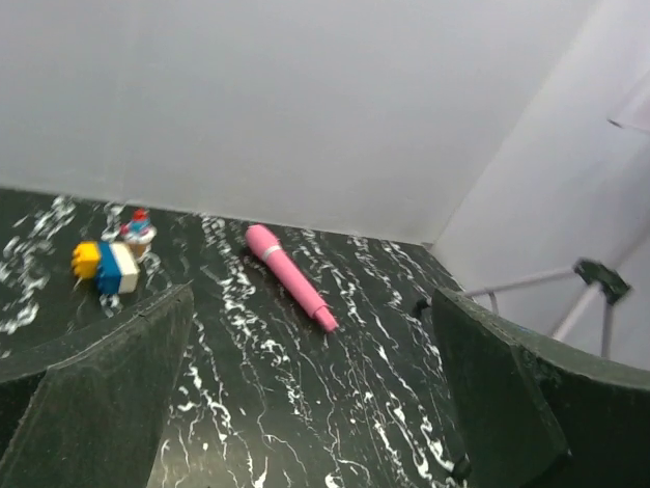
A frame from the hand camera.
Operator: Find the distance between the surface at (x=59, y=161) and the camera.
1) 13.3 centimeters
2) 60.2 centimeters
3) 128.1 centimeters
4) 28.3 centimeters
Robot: 2
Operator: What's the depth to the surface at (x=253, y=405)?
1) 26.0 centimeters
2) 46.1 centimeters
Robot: 2
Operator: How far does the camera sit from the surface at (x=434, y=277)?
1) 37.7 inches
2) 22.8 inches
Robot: 1
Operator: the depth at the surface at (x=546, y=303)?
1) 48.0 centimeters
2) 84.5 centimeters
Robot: 2
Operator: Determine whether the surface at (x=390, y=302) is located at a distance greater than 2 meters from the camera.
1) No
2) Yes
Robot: 1
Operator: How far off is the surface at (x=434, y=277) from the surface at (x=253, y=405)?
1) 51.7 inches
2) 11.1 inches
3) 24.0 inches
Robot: 3
